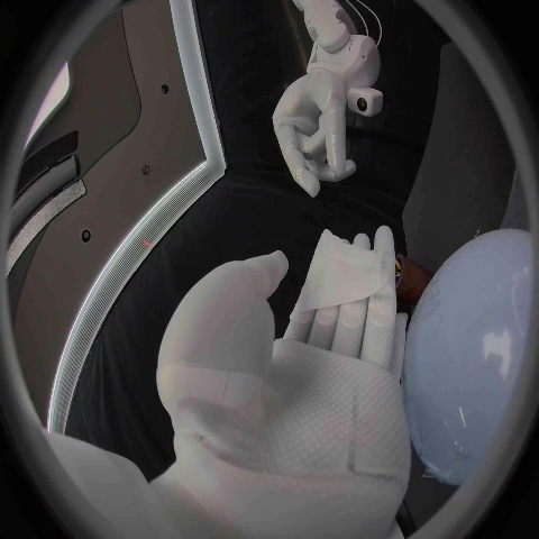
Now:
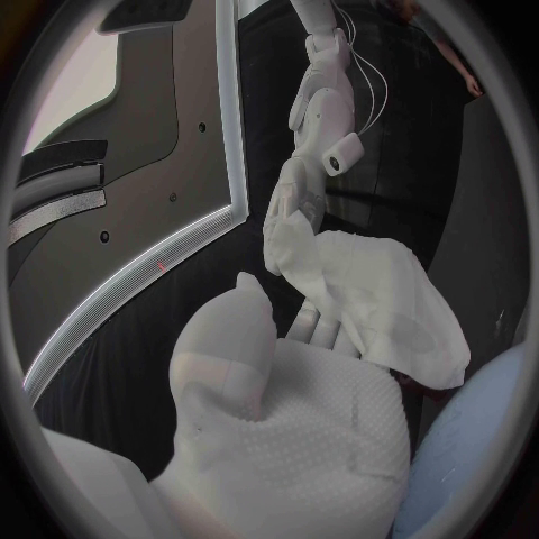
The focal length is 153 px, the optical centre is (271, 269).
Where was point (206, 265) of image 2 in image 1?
[191, 227]
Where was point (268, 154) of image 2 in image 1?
[239, 100]
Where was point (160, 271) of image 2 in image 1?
[146, 248]
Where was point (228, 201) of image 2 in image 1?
[203, 158]
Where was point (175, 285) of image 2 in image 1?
[165, 257]
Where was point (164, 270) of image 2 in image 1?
[150, 246]
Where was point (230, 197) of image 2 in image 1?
[204, 152]
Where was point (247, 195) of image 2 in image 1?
[222, 147]
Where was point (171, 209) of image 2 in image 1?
[146, 182]
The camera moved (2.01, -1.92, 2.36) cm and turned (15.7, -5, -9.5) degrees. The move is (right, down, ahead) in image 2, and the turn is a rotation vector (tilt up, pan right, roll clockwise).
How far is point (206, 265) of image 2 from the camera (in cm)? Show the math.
In image 1: (191, 227)
Lens distortion: too large to triangulate
Depth by eye ≈ 126.8 cm
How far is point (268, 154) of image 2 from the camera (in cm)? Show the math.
In image 1: (239, 100)
Lens distortion: too large to triangulate
Depth by eye ≈ 122.6 cm
